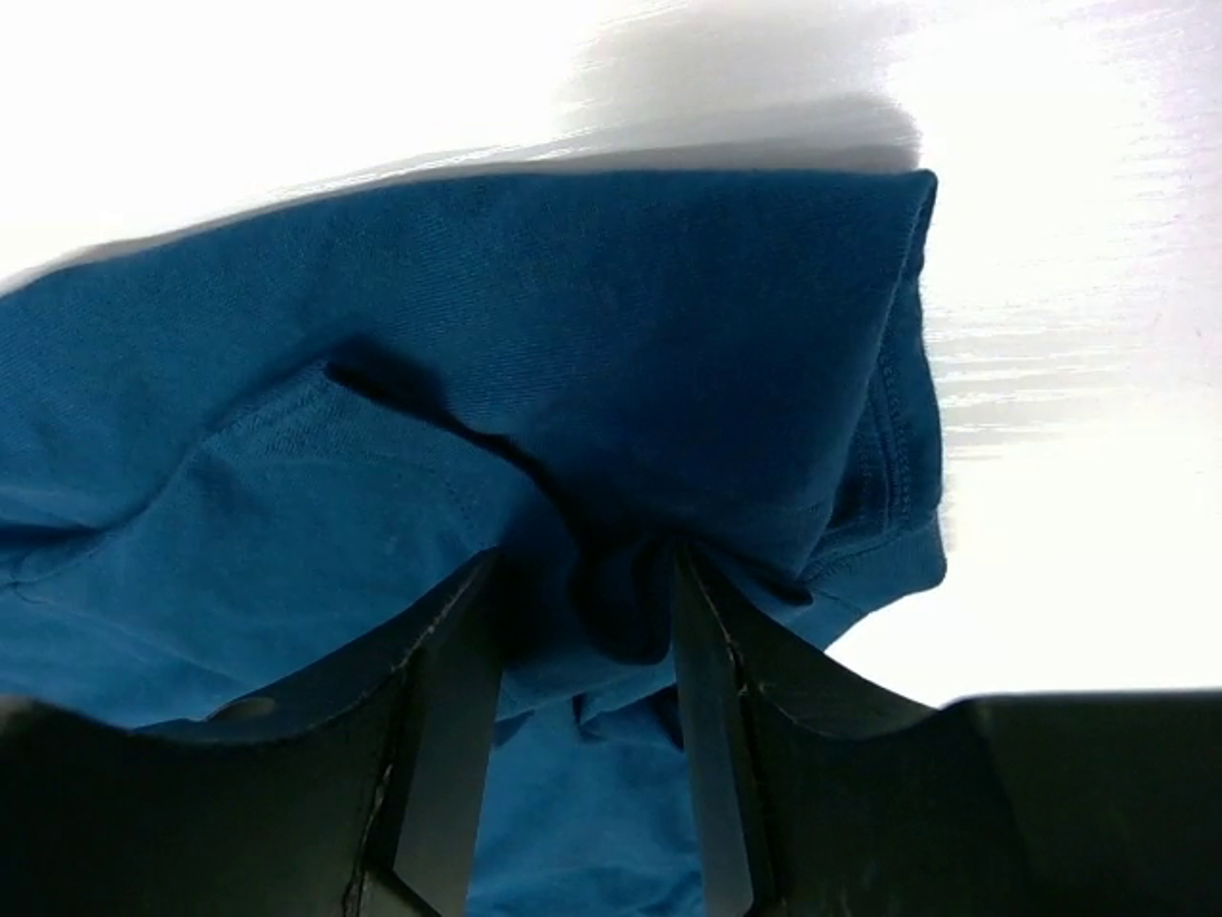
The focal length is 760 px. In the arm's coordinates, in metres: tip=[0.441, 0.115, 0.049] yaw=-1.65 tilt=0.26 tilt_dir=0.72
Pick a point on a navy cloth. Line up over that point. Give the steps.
Navy cloth: pixel (273, 419)
Going straight down, the gripper lands at: (588, 561)
Gap right in the image ≈ -0.058 m
Gap up in the image ≈ 0.030 m
Image right, in the arm's axes = (cos(yaw), sin(yaw)) = (cos(-1.65), sin(-1.65)) = (-0.079, -0.997)
Image up, in the arm's axes = (-sin(yaw), cos(yaw)) = (0.997, -0.079)
Move = gap right × image right + gap up × image up = -0.058 × (-0.079, -0.997) + 0.030 × (0.997, -0.079) = (0.034, 0.055) m
Target = tip + move = (0.441, 0.115) + (0.034, 0.055) = (0.475, 0.170) m
Length of the move = √(0.034² + 0.055²) = 0.065 m
Lined up to begin with (within 0.02 m)? 0.065 ≥ 0.02, so no
